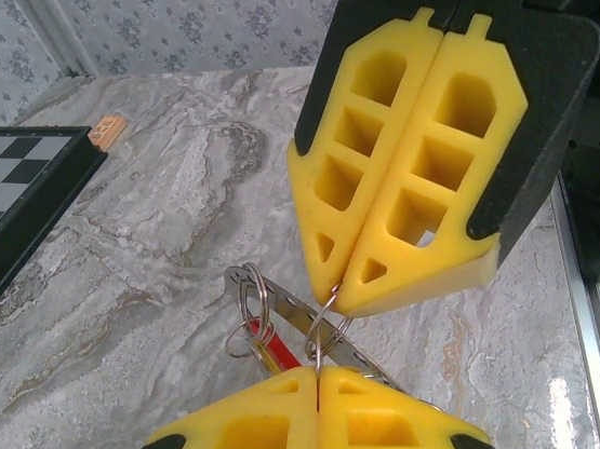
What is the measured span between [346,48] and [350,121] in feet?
0.051

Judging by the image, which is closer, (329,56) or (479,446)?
(479,446)

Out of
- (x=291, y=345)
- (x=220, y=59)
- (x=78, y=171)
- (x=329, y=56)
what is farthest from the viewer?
(x=220, y=59)

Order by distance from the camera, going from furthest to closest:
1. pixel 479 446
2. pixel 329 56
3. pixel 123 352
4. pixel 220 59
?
1. pixel 220 59
2. pixel 123 352
3. pixel 329 56
4. pixel 479 446

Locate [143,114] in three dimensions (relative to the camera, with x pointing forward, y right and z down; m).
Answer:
(0.591, -0.216, -0.151)

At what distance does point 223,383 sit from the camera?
0.310 m

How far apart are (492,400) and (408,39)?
261 millimetres

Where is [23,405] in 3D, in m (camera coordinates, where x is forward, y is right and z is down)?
(0.326, -0.214, 0.140)

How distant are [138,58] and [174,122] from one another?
277 millimetres

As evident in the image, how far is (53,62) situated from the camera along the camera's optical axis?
2.473 ft

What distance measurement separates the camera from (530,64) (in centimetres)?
7.2

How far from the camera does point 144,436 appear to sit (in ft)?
0.965

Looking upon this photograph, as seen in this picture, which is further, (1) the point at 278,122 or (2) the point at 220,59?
(2) the point at 220,59

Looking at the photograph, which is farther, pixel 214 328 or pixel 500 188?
pixel 214 328

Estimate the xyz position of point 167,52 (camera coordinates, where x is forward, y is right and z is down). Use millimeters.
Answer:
(735, -228, -295)

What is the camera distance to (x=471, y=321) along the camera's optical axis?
1.011 ft

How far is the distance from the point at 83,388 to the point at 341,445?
1.091ft

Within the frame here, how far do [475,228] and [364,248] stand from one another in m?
0.023

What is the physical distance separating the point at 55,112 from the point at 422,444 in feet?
2.370

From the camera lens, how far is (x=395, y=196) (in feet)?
0.285

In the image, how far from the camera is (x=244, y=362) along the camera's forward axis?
0.319 metres

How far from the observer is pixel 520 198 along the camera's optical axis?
0.244 ft

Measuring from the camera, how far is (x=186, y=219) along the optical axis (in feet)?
1.427
